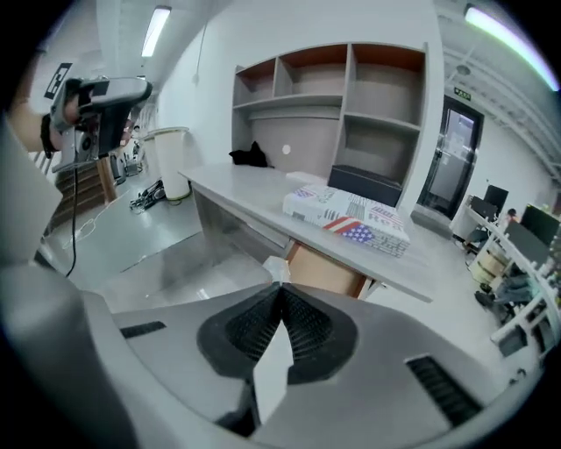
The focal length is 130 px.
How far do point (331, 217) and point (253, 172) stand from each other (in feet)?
1.586

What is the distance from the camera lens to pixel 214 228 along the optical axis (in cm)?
81.7

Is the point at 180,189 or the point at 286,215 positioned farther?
the point at 180,189

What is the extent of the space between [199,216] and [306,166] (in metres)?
0.662

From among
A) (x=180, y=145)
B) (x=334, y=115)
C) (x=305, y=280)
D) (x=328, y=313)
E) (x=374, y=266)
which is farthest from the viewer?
(x=180, y=145)

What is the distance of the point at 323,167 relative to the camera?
23.05 inches

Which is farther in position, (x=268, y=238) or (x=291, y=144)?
(x=268, y=238)

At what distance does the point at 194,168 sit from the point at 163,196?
1.051 meters

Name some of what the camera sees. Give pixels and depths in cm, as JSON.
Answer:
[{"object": "drawer", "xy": [329, 269], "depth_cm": 30.1}]

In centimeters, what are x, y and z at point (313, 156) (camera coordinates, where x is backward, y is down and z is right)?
(-59.0, -30.0, 14.9)

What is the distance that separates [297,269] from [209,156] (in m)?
1.376

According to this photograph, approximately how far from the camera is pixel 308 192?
1.012 feet

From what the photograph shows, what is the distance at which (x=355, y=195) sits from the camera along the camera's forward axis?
325 millimetres

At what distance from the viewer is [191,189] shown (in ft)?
4.669

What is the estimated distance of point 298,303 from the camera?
83 mm

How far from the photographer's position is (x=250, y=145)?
783 millimetres

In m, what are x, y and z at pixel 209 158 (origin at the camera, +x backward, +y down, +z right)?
(-1.174, -0.617, -0.742)

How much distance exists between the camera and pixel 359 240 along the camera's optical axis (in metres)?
0.219
